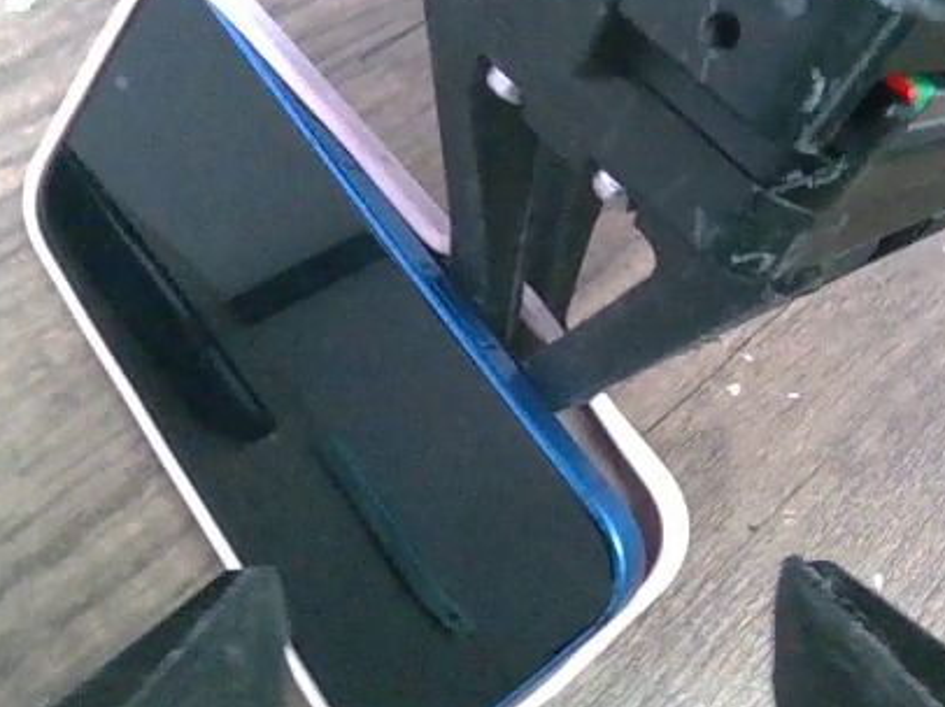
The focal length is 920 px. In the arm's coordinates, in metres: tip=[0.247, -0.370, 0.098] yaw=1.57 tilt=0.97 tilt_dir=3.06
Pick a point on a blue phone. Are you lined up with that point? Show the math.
Blue phone: pixel (306, 398)
Going straight down, the gripper lands at: (489, 688)
Offset right in the picture: about -0.033 m
Offset up in the picture: about 0.046 m
Picture right, in the arm's axes = (cos(yaw), sin(yaw)) = (cos(1.57), sin(1.57)) = (0.001, 1.000)
Picture up, in the arm's axes = (-sin(yaw), cos(yaw)) = (-1.000, 0.001)
Move = offset right * picture right + offset up * picture up = -0.033 * (0.001, 1.000) + 0.046 * (-1.000, 0.001) = (-0.046, -0.033) m
Goal = tip + move = (0.247, -0.370) + (-0.046, -0.033) = (0.201, -0.403) m
Length of the move = sqrt((-0.046)^2 + (-0.033)^2) = 0.057 m
Lined up (within 0.02 m)? 0.057 >= 0.02, so no
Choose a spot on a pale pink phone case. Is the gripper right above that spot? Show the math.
Pale pink phone case: pixel (657, 510)
Going straight down, the gripper lands at: (489, 688)
Offset right in the picture: about 0.024 m
Offset up in the picture: about 0.023 m
Picture right, in the arm's axes = (cos(yaw), sin(yaw)) = (cos(1.57), sin(1.57)) = (0.001, 1.000)
Picture up, in the arm's axes = (-sin(yaw), cos(yaw)) = (-1.000, 0.001)
Move = offset right * picture right + offset up * picture up = 0.024 * (0.001, 1.000) + 0.023 * (-1.000, 0.001) = (-0.023, 0.024) m
Goal = tip + move = (0.247, -0.370) + (-0.023, 0.024) = (0.224, -0.346) m
Length of the move = sqrt((-0.023)^2 + 0.024^2) = 0.033 m
Lined up (within 0.02 m)? 0.033 >= 0.02, so no
